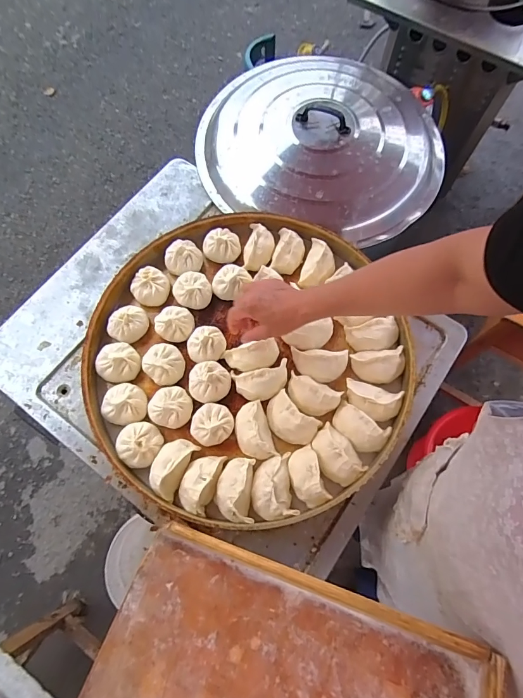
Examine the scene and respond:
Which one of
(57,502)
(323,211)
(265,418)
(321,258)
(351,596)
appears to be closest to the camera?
(351,596)

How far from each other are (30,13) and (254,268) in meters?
2.14

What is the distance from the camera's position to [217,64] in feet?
6.04

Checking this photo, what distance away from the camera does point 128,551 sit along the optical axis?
3.540ft

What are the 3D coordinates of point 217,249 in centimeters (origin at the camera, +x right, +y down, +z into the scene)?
(-8.2, -18.4, 71.4)

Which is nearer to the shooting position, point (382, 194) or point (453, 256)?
point (453, 256)

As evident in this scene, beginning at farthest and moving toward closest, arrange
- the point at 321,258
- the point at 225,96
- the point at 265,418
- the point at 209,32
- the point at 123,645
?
1. the point at 209,32
2. the point at 225,96
3. the point at 321,258
4. the point at 265,418
5. the point at 123,645

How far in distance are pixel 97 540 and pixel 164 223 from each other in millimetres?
1018

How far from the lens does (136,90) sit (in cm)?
175.3

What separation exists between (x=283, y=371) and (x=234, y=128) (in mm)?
617

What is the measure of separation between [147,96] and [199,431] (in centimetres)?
177.9

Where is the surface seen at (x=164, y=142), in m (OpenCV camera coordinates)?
(-0.436, -0.927, 1.722)

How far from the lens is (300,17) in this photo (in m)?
1.90

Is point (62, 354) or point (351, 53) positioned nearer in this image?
point (62, 354)

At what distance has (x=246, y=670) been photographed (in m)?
0.39

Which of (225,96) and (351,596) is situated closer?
(351,596)

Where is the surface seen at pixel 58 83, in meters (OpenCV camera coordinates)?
(-0.928, -1.215, 1.756)

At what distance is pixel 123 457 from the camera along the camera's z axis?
0.59 m

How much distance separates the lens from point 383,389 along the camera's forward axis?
2.076 ft

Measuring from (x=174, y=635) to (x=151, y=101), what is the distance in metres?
2.01

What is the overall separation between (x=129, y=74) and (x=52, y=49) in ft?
1.33

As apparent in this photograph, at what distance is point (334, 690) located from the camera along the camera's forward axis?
1.204ft

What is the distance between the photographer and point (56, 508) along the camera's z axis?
1248 millimetres
